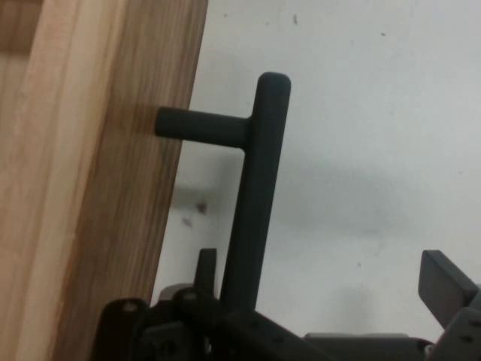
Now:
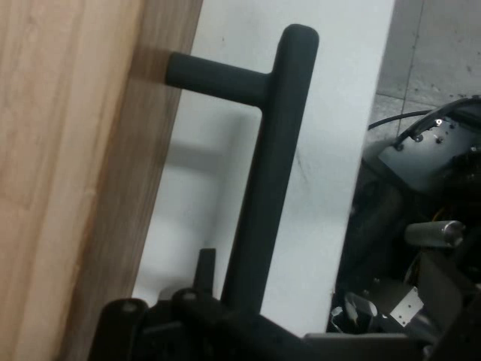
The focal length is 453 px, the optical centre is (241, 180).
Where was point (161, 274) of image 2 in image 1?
out of view
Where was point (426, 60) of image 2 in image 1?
out of view
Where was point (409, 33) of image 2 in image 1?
out of view
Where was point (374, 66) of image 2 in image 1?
out of view
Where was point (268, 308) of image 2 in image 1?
out of view
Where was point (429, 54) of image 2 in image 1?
out of view
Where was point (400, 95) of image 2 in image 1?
out of view
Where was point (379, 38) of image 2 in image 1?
out of view
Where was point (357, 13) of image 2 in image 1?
out of view
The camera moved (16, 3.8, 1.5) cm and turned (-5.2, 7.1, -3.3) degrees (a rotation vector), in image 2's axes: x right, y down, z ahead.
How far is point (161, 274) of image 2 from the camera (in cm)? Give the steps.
Same point in image 1: out of view, so can't triangulate
Estimated depth: about 24.5 cm
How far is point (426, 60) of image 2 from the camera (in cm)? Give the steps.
Same point in image 1: out of view, so can't triangulate
Estimated depth: about 91.9 cm
